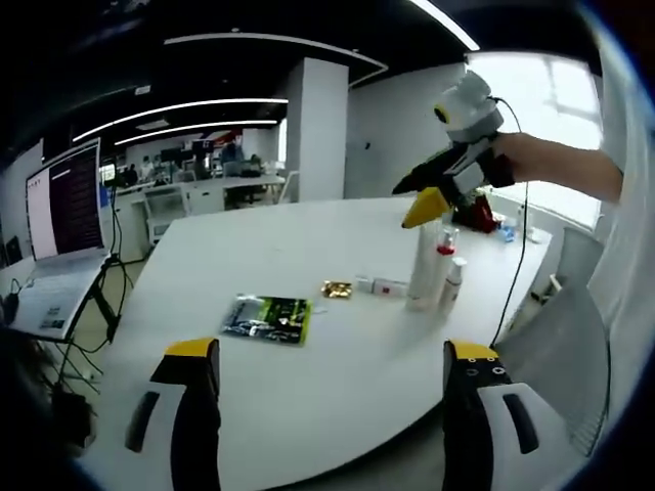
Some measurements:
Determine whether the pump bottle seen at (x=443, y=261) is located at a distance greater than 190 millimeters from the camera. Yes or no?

Yes

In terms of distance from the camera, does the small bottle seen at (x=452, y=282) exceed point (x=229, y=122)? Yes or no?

No

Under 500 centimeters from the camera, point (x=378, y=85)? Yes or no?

Yes

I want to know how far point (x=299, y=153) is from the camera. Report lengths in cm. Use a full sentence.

The camera is separated from point (x=299, y=153) by 275.6 centimeters.

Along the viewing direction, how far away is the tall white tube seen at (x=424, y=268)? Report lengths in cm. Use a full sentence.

The z-distance from the camera to the tall white tube seen at (x=424, y=268) is 36.6 centimeters.

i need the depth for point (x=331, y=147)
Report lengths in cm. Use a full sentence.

Point (x=331, y=147) has a depth from the camera of 292.5 centimeters.

